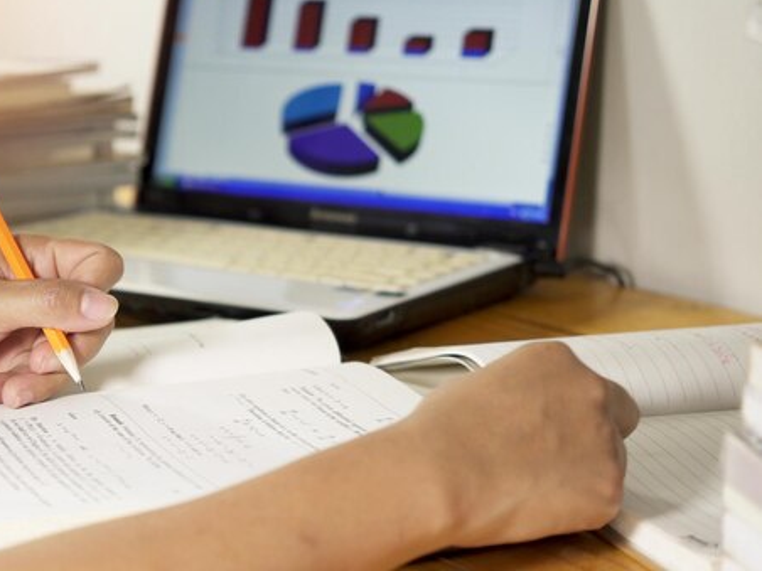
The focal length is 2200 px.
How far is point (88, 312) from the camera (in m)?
0.913
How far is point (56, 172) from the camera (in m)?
1.345
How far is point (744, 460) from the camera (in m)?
0.727
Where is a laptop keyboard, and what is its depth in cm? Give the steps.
Position in the image: (268, 250)
Opposite edges: (26, 229), (481, 263)
Size in the image = √((481 − 26)² + (263 − 229)²) = 456 px
Physical size ≈ 24.3 cm
Distance = focal length × physical size ÷ size in the image = 2200 × 24.3 ÷ 456 = 117.2 cm
